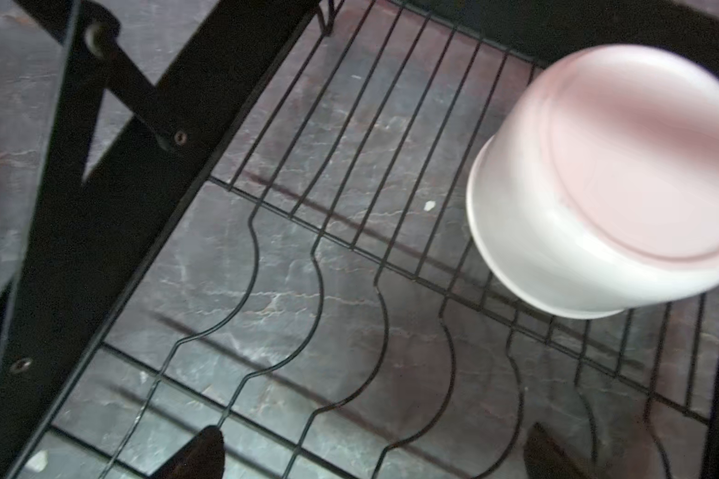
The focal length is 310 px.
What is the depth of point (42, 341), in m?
0.114
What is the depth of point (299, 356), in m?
0.169
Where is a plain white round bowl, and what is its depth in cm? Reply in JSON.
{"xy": [621, 191], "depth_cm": 11.4}
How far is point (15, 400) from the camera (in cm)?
11.3
